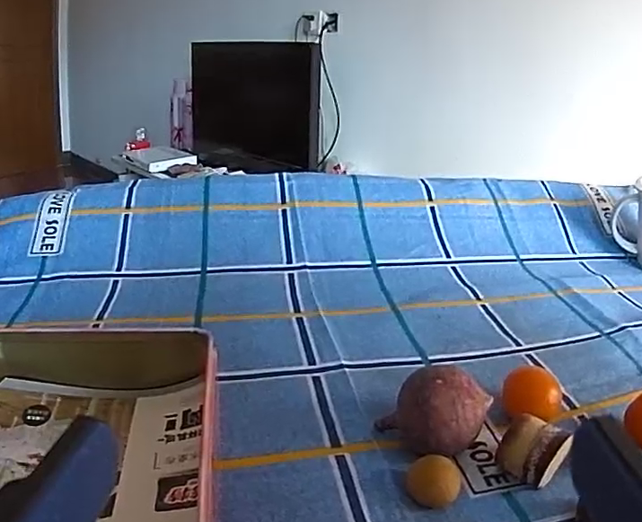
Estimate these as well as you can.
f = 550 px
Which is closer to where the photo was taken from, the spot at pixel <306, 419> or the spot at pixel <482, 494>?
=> For the spot at pixel <306, 419> versus the spot at pixel <482, 494>, closer to the camera is the spot at pixel <482, 494>.
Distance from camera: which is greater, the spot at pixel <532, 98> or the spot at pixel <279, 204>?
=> In terms of distance to the camera, between the spot at pixel <532, 98> and the spot at pixel <279, 204> the larger belongs to the spot at pixel <532, 98>.
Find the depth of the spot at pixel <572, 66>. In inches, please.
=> The camera is separated from the spot at pixel <572, 66> by 48.5 inches.
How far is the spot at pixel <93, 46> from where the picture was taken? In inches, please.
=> In this image, the depth of the spot at pixel <93, 46> is roughly 136.2 inches.
